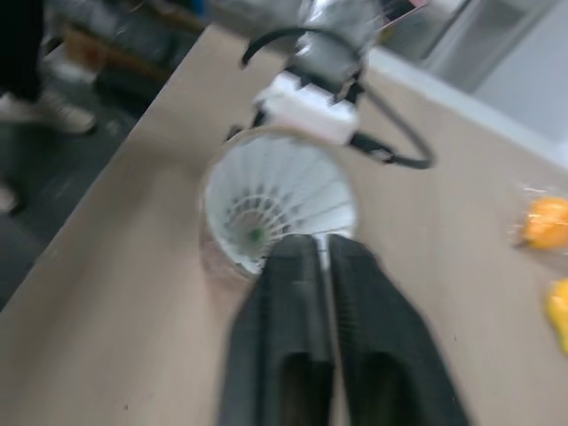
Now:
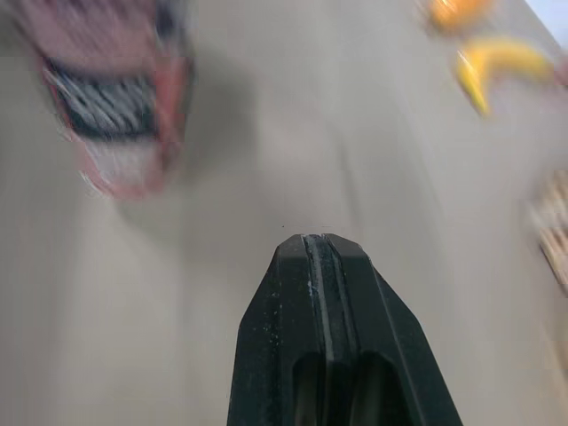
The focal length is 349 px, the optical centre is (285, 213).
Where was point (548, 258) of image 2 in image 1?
out of view
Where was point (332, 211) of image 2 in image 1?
out of view
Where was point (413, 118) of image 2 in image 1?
[493, 349]
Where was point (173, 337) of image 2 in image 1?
out of view
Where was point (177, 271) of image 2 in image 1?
out of view
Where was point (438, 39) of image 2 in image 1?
[526, 259]
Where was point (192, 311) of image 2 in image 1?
out of view
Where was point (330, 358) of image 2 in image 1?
on the gripper
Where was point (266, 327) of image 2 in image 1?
on the gripper
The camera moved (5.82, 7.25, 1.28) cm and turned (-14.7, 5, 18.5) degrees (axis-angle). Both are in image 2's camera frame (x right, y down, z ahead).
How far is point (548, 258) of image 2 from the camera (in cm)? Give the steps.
Same point in image 1: out of view, so can't triangulate
Depth ≈ 29.2 cm
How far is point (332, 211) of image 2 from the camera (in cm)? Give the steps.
Same point in image 1: out of view, so can't triangulate
Depth ≈ 26.0 cm
